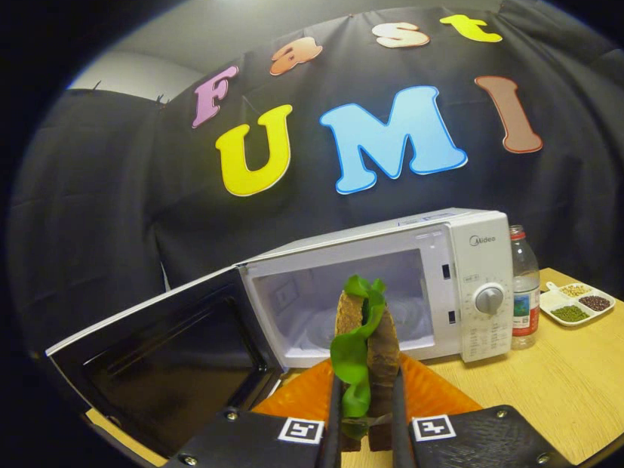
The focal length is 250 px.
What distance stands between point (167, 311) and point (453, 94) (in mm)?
793

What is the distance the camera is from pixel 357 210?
630mm

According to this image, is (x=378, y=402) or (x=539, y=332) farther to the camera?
(x=539, y=332)

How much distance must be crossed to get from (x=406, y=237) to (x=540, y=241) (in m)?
0.49

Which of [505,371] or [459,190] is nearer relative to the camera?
[505,371]

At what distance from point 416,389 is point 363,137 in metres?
0.65

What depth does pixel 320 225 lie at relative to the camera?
679mm

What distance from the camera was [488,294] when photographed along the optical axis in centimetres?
22.9

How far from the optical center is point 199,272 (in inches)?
34.64

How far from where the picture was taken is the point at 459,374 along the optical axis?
0.805ft

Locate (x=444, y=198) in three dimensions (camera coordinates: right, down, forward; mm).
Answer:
(316, -106, 533)

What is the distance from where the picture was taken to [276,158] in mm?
713

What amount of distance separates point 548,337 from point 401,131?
0.61 meters

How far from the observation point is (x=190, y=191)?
2.839 feet

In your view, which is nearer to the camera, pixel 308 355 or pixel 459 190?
pixel 308 355

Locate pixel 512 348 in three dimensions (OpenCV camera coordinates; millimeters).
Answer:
(290, 194, 238)

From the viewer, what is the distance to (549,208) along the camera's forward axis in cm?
42.2

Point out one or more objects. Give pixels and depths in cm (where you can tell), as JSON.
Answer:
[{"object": "sandwich", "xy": [368, 339]}, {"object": "orange plate", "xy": [436, 392], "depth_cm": 7.2}, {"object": "white microwave", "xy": [482, 278], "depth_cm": 23.5}, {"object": "white divided tray", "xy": [575, 303], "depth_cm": 24.2}, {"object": "plastic water bottle", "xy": [524, 290]}]
